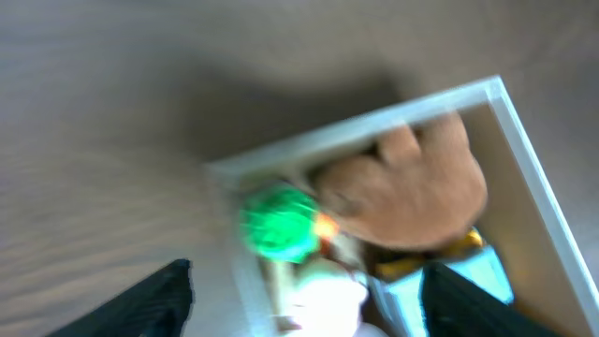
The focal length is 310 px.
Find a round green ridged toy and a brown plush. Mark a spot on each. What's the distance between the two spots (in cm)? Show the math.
Round green ridged toy: pixel (279, 212), depth ~ 19.9 cm
Brown plush: pixel (402, 196), depth ~ 20.1 cm
Gap across the image ~ 8.2 cm
Depth gap = 20.1 - 19.9 = 0.2 cm
Total distance = sqrt(gap across the image**2 + depth gap**2) = sqrt(8.2**2 + 0.2**2) = 8.2 cm
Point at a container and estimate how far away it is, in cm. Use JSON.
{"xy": [522, 226], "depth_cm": 21.2}
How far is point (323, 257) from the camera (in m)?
0.233
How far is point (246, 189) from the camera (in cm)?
26.0
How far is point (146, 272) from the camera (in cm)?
24.1
